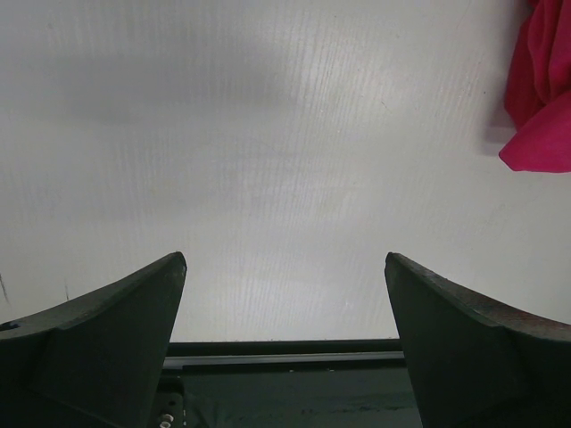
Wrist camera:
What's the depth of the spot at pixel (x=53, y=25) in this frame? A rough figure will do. around 18 centimeters
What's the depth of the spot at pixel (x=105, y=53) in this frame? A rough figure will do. around 19 centimeters
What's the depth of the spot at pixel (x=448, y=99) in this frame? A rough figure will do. around 23 centimeters
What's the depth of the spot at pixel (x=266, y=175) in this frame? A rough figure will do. around 24 centimeters
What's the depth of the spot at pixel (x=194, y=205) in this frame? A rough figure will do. around 24 centimeters
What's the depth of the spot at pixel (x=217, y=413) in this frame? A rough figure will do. around 34 centimeters
